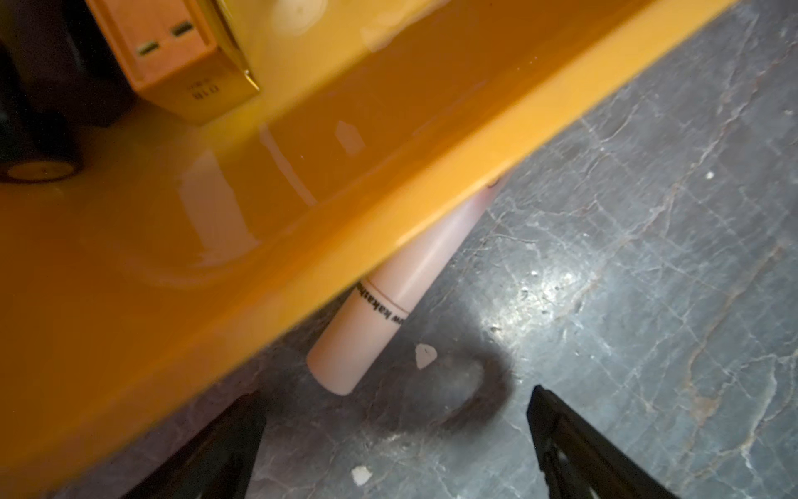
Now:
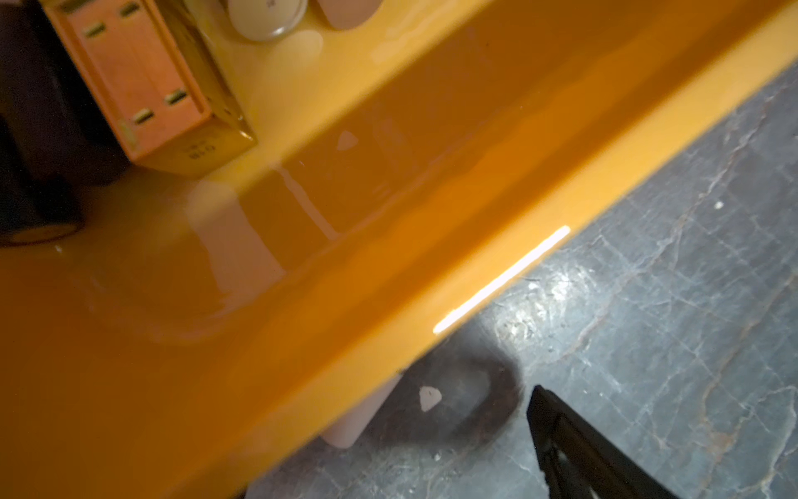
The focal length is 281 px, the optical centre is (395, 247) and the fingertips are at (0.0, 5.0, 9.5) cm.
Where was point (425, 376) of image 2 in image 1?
[421, 333]
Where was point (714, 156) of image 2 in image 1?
[706, 127]
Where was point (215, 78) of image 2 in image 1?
[220, 20]
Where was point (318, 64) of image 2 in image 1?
[322, 18]
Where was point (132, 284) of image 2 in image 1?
[129, 231]
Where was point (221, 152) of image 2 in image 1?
[224, 97]
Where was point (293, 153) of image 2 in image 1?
[293, 106]
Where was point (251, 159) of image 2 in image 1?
[252, 109]
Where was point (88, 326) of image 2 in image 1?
[85, 268]
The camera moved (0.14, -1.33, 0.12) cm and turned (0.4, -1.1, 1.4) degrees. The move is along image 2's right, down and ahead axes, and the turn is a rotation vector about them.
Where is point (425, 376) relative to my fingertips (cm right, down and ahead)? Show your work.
In image 1: (421, 333)
Lens distortion: small
With the camera's turn undone = (421, 333) rotated by (-0.4, 1.1, -1.4) degrees = (429, 335)
Shift in y = 335 - 376 = -41 px
Pixels from centre = 335 - 247 = 88 px
Depth = (focal length * move down - pixels from centre * move ahead) / shift = (281 * (-1.33) - 88 * 0.12) / (-41) = (-373.73 - 10.56) / (-41) = -384.29 / (-41) = 9.4 cm
Right of the camera ~ 1.0 cm
Down from the camera ~ 4.0 cm
Offset = (right, down, depth) - fingertips = (1.0, 4.0, 9.4) - (0.0, 5.0, 9.5) = (1.0, -1.0, -0.1) cm
Between the fingers? yes
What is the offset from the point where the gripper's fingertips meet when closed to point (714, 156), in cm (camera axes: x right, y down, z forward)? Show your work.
In image 1: (706, 127)
Lens distortion: small
With the camera's turn undone = (706, 127) rotated by (-0.4, 1.1, -1.4) degrees = (714, 119)
Shift in y = 119 - 156 = -37 px
Pixels from centre = 119 - 247 = -128 px
Depth = (focal length * move down - pixels from centre * move ahead) / shift = (281 * (-1.33) - (-128) * 0.12) / (-37) = (-373.73 - (-15.36)) / (-37) = -358.37 / (-37) = 9.7 cm
Right of the camera ~ 11.1 cm
Down from the camera ~ -3.0 cm
Offset = (right, down, depth) - fingertips = (11.1, -3.0, 9.7) - (0.0, 5.0, 9.5) = (11.1, -8.0, 0.2) cm
Between the fingers? no
